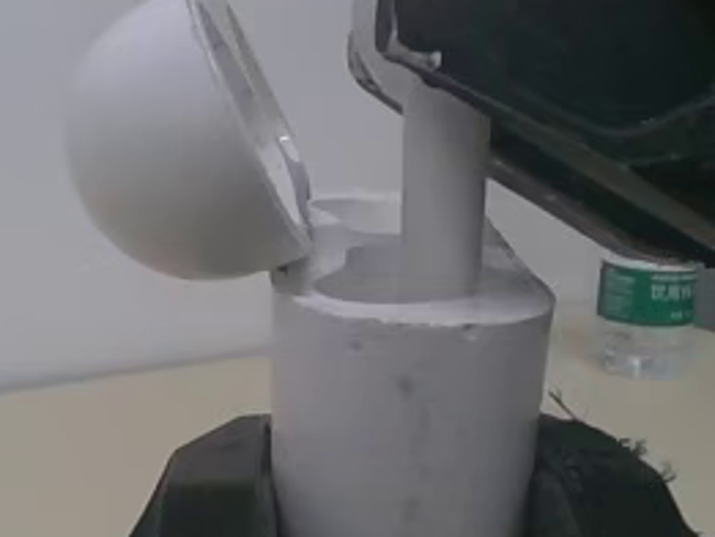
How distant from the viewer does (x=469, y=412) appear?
76mm

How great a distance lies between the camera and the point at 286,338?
80 millimetres

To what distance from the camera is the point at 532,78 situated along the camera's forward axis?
6.9 cm

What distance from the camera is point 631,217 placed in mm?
77

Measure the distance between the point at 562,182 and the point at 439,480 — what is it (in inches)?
0.90

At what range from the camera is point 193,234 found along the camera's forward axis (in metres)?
0.077

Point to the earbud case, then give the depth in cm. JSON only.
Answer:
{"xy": [409, 404], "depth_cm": 7.5}

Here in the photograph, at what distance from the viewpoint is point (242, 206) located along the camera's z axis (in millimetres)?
76

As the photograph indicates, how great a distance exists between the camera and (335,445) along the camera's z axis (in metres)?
0.077

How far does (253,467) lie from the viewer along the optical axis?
3.17 inches

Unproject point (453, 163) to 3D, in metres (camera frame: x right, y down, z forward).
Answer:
(0.007, -0.007, 0.077)

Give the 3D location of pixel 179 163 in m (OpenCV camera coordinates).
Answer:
(-0.012, -0.007, 0.074)
